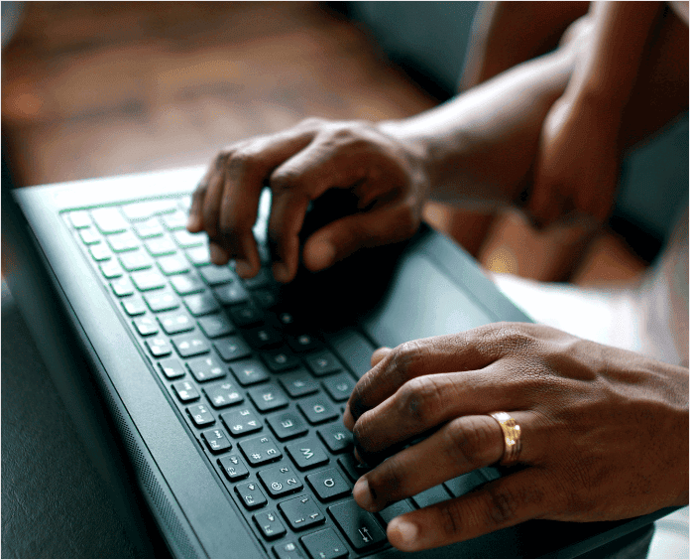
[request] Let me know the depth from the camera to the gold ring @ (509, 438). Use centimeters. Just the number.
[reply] 41.3
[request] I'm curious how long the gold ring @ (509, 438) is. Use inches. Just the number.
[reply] 0.9
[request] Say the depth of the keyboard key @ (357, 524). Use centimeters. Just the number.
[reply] 40.3
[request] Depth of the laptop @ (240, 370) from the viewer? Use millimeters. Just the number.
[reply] 461
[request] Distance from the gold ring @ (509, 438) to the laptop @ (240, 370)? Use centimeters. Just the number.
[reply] 12.8
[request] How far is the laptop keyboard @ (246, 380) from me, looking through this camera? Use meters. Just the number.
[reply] 0.456
